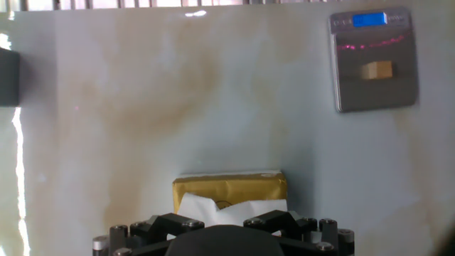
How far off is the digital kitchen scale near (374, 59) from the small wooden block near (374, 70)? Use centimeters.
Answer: 1.4 centimetres
